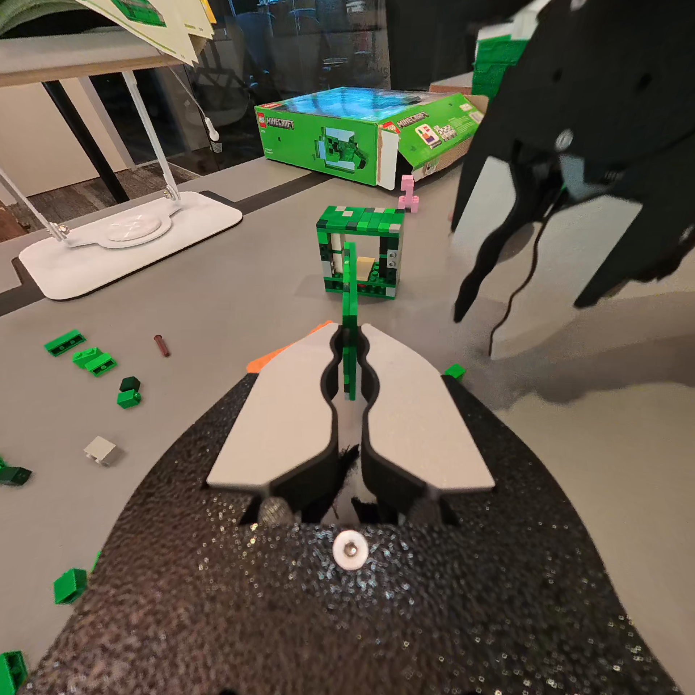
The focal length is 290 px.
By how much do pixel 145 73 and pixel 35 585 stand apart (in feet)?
13.99

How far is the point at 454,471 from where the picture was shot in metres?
0.07

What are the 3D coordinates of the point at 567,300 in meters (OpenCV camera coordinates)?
(0.095, -0.020, 0.126)

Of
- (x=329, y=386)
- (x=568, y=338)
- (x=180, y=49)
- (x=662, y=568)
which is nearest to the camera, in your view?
(x=329, y=386)

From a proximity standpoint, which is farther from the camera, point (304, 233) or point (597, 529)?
point (304, 233)

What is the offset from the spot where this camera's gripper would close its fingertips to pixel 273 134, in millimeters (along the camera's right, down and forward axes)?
(-127, -353, 353)

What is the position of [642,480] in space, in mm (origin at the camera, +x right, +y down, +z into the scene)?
(153, 69, 151)

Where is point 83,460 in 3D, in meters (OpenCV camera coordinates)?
(-0.159, 0.068, 0.175)

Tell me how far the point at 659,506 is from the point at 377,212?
0.24 metres

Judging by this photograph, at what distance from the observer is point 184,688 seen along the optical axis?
3.7 centimetres

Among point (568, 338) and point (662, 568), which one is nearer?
point (662, 568)

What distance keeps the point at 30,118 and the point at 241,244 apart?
363.8 centimetres

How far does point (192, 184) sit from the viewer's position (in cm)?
48.1

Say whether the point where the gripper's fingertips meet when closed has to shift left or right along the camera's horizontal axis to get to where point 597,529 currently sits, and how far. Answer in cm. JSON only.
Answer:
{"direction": "right", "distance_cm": 11.8}

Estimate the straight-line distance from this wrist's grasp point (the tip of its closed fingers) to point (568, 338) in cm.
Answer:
18.0

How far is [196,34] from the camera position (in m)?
0.28

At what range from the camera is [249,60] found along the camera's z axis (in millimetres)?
3182

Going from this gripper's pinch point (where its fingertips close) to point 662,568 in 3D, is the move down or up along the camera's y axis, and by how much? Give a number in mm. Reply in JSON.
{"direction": "down", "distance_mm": 106}

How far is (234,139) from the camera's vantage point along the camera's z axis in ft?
9.32

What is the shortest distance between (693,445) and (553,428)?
7.1 cm

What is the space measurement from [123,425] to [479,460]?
0.21m

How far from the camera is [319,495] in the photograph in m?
0.07

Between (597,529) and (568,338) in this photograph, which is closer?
(597,529)

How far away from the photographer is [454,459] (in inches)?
2.71

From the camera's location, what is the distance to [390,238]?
21.7 centimetres

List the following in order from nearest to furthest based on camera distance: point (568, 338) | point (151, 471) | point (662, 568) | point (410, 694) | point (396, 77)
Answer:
point (410, 694) < point (151, 471) < point (662, 568) < point (568, 338) < point (396, 77)

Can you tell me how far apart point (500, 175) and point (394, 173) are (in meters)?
0.28
